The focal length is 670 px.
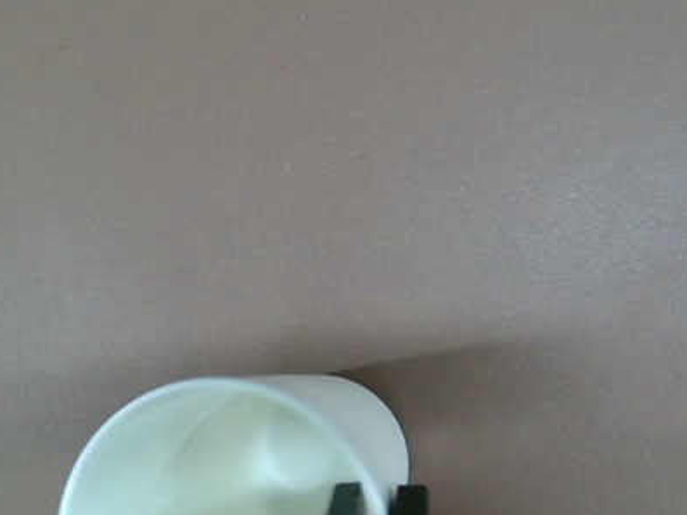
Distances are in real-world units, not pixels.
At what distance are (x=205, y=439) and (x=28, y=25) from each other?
16.2 cm

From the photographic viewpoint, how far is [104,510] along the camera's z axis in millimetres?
174

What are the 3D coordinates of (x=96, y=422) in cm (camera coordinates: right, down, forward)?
(-8.5, 5.8, 24.2)

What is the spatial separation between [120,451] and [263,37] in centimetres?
14.3

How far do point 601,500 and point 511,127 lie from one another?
4.92 inches

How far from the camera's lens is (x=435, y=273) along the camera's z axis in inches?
8.65

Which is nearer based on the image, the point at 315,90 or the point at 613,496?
the point at 613,496

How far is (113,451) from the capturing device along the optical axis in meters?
0.17

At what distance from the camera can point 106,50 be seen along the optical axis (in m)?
0.25

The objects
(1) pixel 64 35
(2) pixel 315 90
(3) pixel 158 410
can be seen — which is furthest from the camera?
(1) pixel 64 35

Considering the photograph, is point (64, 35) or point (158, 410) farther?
point (64, 35)

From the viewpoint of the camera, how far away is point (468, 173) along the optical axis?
0.721ft

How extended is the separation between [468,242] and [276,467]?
101 millimetres

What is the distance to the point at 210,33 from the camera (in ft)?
0.79

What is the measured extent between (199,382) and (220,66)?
4.94 inches

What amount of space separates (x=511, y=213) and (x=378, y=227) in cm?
4.4

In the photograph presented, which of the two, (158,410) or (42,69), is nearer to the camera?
(158,410)

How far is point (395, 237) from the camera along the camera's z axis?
0.22m

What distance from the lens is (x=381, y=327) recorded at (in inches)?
8.76

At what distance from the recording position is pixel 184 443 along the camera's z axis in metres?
0.21

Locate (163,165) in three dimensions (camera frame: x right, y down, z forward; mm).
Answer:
(-62, -32, 242)

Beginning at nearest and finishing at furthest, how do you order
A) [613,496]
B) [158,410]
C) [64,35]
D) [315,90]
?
[158,410]
[613,496]
[315,90]
[64,35]

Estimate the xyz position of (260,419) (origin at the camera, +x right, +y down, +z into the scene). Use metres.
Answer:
(-0.028, 0.055, 0.231)
